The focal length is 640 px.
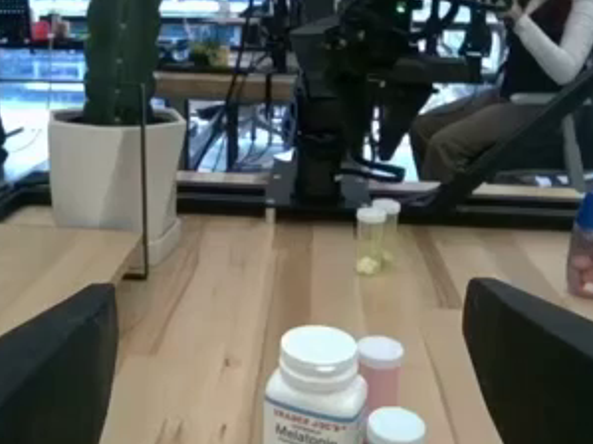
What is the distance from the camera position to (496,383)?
9.9 centimetres

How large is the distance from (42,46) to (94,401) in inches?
170.48

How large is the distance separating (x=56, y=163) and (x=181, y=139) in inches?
4.75

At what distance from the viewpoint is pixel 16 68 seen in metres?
3.924

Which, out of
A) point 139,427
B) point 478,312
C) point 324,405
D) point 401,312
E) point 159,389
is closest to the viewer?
point 478,312

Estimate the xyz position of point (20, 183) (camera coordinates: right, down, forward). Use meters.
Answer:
(-0.344, -0.048, 0.769)

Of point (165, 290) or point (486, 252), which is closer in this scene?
point (165, 290)

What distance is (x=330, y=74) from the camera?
1.999ft

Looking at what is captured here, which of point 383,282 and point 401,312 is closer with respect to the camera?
point 401,312

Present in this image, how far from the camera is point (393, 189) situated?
2.702 ft

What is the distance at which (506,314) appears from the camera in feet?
0.314

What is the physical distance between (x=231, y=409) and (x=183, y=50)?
2.003 m

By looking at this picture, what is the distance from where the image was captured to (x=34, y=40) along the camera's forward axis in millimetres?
3941

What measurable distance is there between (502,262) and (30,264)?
1.487 feet

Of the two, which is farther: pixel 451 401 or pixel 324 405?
pixel 451 401

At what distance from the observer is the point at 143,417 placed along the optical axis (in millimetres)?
402

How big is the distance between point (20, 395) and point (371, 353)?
31.4cm

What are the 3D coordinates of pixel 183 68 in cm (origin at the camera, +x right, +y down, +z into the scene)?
(-40.3, -54.4, 222.6)

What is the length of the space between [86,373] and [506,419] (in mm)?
60

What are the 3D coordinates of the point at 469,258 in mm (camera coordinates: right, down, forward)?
(174, 37, 679)

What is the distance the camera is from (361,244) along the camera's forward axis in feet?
2.135

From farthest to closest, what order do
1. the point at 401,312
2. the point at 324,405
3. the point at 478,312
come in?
the point at 401,312 > the point at 324,405 > the point at 478,312

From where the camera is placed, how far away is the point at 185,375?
1.471 ft
